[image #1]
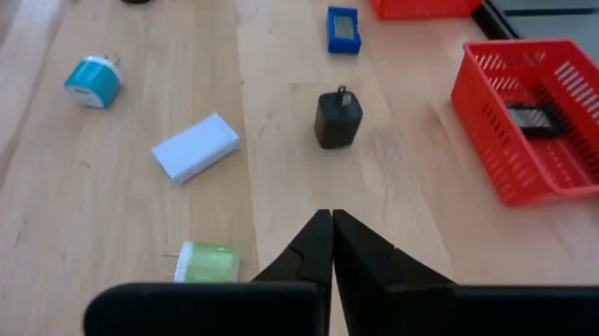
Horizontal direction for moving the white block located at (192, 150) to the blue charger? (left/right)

Right

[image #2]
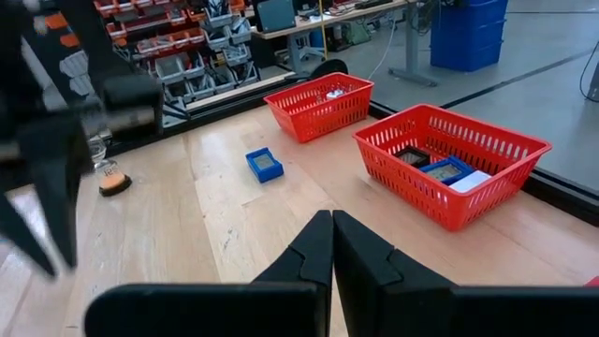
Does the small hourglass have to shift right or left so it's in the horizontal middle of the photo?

Right

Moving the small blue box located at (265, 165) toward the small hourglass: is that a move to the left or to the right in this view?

Left

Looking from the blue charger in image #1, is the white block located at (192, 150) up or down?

Down

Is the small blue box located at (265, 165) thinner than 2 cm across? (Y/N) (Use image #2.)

N

